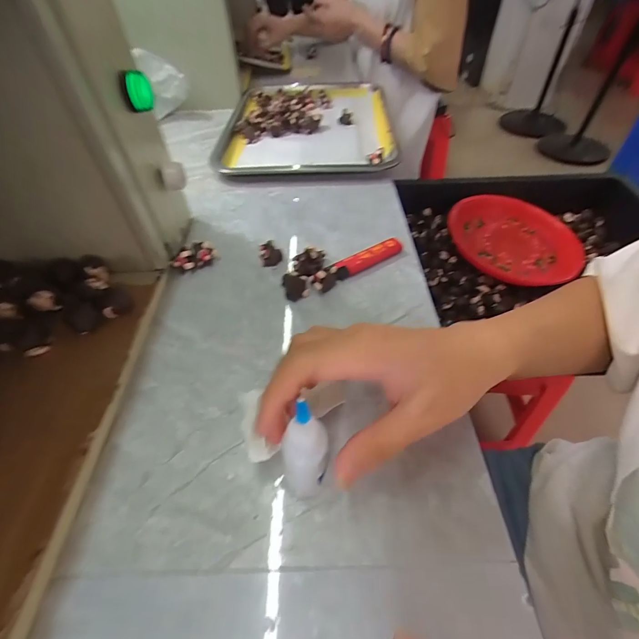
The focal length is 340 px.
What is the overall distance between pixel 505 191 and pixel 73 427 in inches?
31.68

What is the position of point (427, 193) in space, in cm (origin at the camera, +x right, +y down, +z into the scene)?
(22.3, -26.0, 70.0)

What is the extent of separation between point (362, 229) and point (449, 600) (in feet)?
1.054

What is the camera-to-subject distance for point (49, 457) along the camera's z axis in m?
0.212

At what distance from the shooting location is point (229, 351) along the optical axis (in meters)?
0.275

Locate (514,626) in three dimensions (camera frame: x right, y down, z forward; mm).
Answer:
(93, 146, 161)

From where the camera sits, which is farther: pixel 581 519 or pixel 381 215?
pixel 381 215

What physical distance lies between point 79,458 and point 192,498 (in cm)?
7.5

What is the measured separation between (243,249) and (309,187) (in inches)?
5.73

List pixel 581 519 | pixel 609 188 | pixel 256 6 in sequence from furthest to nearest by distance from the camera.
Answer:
pixel 256 6
pixel 609 188
pixel 581 519

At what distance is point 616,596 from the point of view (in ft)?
0.624

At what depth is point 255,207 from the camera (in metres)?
0.416

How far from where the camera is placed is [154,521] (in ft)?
0.648

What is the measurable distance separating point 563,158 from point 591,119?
24.0 cm

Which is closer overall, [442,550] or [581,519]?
[442,550]

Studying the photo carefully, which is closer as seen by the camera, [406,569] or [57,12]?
[406,569]

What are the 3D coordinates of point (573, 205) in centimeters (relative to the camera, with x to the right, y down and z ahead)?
(54.5, -24.5, 73.0)

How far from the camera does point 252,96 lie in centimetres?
64.2

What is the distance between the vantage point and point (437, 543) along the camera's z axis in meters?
0.187

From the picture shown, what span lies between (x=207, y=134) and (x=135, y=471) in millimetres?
550

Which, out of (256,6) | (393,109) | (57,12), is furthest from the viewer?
(256,6)

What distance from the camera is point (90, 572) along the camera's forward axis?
183 millimetres

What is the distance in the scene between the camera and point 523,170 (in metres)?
2.381
